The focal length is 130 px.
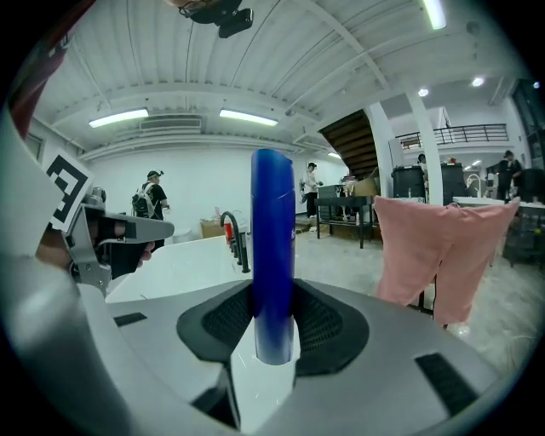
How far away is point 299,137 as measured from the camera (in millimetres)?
3272

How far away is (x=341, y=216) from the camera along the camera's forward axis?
263.1 centimetres

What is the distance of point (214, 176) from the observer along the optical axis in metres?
3.105

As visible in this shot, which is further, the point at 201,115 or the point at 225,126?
the point at 225,126

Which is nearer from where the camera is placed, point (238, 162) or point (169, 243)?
point (169, 243)

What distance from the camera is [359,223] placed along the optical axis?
1.962 metres

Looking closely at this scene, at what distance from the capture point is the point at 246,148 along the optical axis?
3500 mm

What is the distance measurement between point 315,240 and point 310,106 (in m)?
2.965

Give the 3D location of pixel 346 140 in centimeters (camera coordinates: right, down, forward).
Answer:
(199.8, -209.0, 299.9)

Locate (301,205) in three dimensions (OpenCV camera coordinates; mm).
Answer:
(1001, -355, 4729)

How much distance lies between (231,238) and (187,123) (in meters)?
2.757

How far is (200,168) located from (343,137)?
12.976ft

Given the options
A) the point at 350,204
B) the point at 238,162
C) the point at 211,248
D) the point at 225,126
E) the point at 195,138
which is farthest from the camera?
the point at 238,162

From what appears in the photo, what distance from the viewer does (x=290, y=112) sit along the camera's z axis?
2.052 metres

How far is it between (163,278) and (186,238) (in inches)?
75.70

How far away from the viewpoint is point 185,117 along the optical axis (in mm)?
1867

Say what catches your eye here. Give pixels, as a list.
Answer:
- tall blue plastic bottle (273,239)

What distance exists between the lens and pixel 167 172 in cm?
249.7
